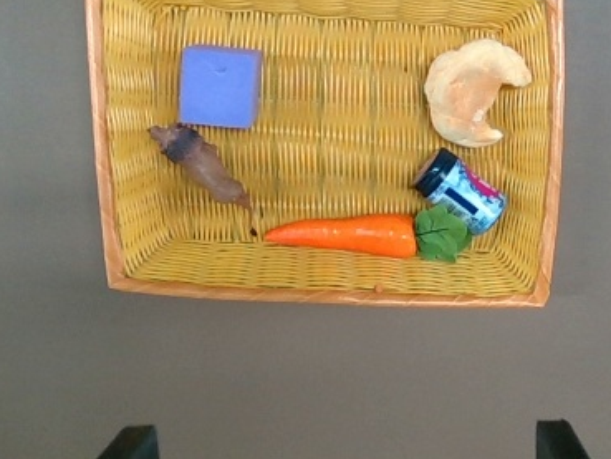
Input: How far into the scene is the surface at (540, 120), counting from the camera? Report lengths in cm.
Output: 53.7
Input: How far away from the viewer does the yellow wicker tray at (323, 290) sit? Report lengths in cm.
Output: 57.8
Input: Give the depth of the surface at (279, 320) relative to the camera. Report lengths in cm.
Output: 64.7
Input: How far away from the viewer does the surface at (315, 78) sit? Report lengths in cm.
Output: 59.2
Input: is the surface at (484, 221) behind the surface at (234, 421) depth-wise
(Y/N)
Output: N
